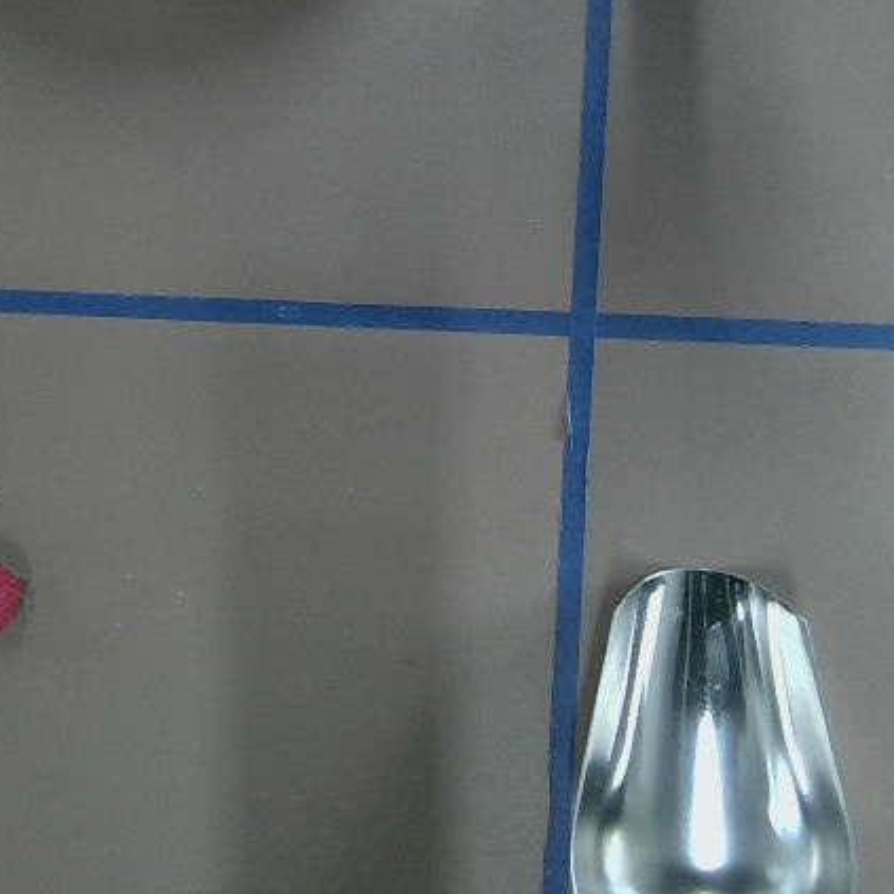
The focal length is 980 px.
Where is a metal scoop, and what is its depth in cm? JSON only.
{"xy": [711, 787], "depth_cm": 35.3}
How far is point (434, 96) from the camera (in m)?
0.400
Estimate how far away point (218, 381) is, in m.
0.403
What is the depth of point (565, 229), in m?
0.393
